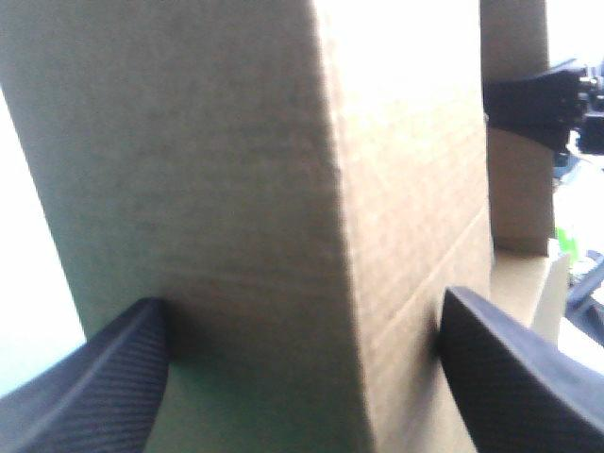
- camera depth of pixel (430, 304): 5 in
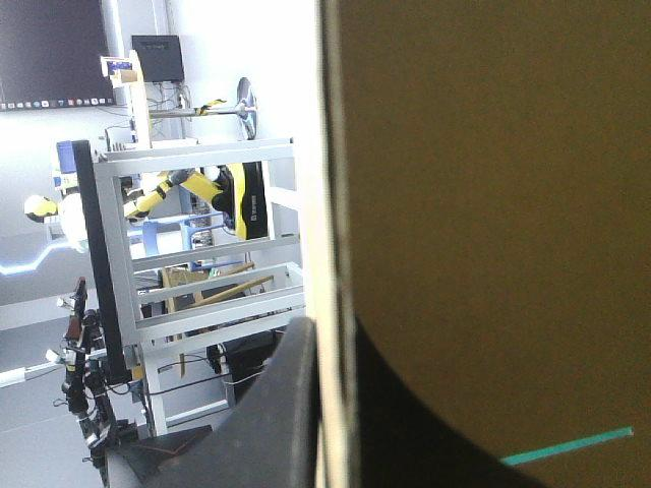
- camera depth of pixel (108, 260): 62 in
